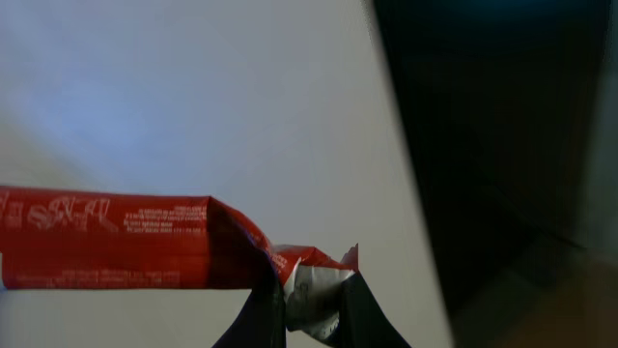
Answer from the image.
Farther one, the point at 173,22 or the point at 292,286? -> The point at 173,22
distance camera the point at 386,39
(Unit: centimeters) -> About 29.0 cm
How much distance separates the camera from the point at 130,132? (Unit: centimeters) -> About 18.8 cm
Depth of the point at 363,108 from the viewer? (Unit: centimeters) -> About 27.2 cm
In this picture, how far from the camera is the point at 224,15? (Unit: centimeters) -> About 19.0 cm
